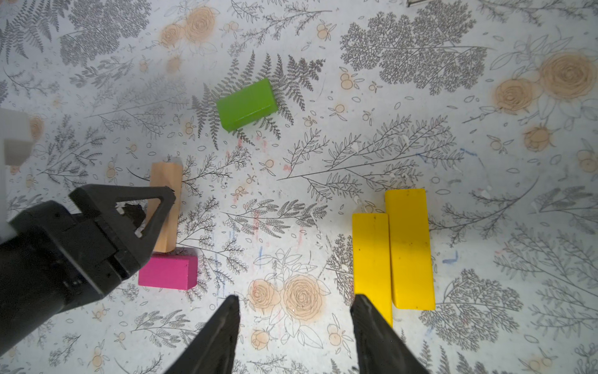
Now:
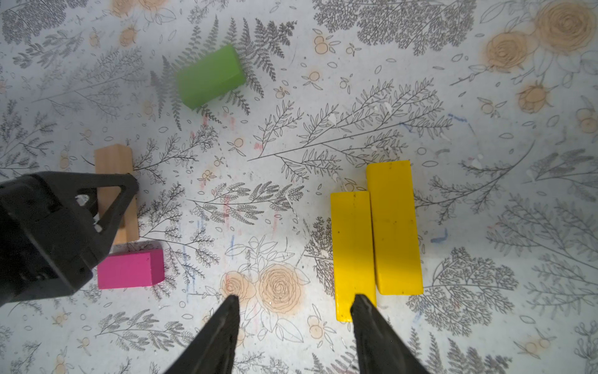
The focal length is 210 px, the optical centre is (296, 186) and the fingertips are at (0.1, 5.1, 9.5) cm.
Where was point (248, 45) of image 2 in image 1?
[281, 78]
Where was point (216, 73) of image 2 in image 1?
[253, 103]
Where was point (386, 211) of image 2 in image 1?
[403, 233]
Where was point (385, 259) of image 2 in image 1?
[400, 276]
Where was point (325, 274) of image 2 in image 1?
[345, 286]
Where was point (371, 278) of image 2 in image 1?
[388, 292]
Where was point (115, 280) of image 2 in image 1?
[152, 281]
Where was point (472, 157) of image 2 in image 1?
[481, 188]
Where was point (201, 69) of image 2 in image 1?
[240, 98]
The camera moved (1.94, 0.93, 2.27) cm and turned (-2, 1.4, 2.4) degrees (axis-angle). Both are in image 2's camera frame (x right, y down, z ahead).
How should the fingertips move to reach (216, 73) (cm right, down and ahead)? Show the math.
In image 1: (253, 103)
Lens distortion: small
Corrected for the turn = (253, 103) rotated by (2, -1.4, -2.4) degrees = (243, 96)
Parallax in x = 243 - 216 = 27 px
Pixels from centre = 243 - 296 = -53 px
Depth = (focal length * move right - pixels from centre * move ahead) / parallax = (210 * 1.94 - (-53) * 2.27) / 27 = (407.4 - (-120.31)) / 27 = 527.71 / 27 = 19.5 cm
Right of the camera ~ -7.4 cm
Down from the camera ~ -9.8 cm
Offset = (right, down, depth) - fingertips = (-7.4, -9.8, 19.5) - (0.1, 5.1, 9.5) = (-7.5, -14.9, 10.0) cm
Would closing now pinch that exact spot? no
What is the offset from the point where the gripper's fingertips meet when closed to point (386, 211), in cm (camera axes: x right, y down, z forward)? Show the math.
In image 1: (403, 233)
Lens distortion: small
Corrected for the turn = (403, 233) rotated by (2, -1.4, -2.4) degrees = (398, 221)
Parallax in x = 398 - 386 = 12 px
Pixels from centre = 398 - 296 = 102 px
Depth = (focal length * move right - pixels from centre * move ahead) / parallax = (210 * 1.94 - 102 * 2.27) / 12 = (407.4 - 231.54) / 12 = 175.86 / 12 = 14.7 cm
Right of the camera = (x - centre x) * depth / focal length = (386 - 296) * 14.7 / 210 = 6.3 cm
Down from the camera = (y - centre y) * depth / focal length = (211 - 186) * 14.7 / 210 = 1.8 cm
Offset = (right, down, depth) - fingertips = (6.3, 1.8, 14.7) - (0.1, 5.1, 9.5) = (6.2, -3.3, 5.2) cm
Would closing now pinch that exact spot? no
